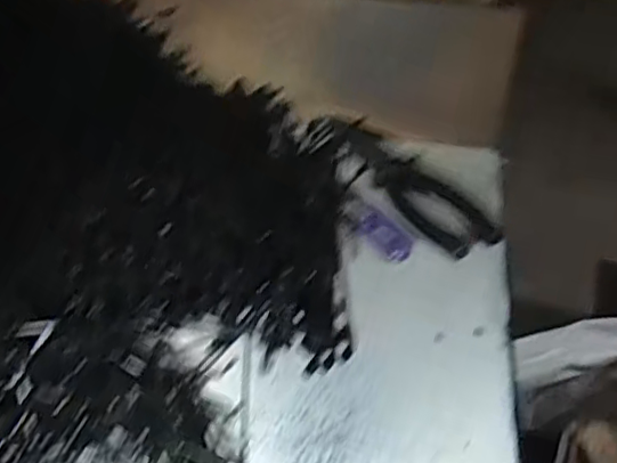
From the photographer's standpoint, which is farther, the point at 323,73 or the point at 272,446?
the point at 323,73

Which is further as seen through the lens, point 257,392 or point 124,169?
point 124,169

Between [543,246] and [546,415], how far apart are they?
0.765 metres

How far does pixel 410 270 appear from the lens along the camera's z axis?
441 millimetres

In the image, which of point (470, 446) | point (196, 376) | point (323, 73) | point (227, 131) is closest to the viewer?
point (470, 446)

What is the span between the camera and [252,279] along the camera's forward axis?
391mm

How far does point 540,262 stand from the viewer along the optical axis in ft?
5.248

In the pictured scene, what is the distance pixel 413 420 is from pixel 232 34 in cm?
35.7

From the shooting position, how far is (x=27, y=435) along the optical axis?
0.993 feet

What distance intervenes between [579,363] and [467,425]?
463 mm

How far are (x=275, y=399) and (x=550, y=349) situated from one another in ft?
1.582

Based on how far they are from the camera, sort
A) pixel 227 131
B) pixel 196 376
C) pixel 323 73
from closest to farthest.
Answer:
pixel 196 376, pixel 227 131, pixel 323 73

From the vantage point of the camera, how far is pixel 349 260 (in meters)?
0.450

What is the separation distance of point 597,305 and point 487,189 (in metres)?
1.169

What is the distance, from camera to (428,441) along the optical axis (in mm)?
344

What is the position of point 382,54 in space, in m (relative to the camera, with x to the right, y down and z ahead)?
(0.058, -0.138, 0.561)

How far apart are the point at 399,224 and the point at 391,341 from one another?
111 mm

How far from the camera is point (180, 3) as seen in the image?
586 millimetres

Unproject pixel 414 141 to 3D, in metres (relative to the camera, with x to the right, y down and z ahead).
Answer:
(0.084, -0.071, 0.567)

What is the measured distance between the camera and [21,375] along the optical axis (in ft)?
1.007

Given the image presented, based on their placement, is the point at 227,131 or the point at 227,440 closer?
the point at 227,440

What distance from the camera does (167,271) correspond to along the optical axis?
1.235ft

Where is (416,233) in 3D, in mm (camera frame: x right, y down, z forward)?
(73, 1, 476)
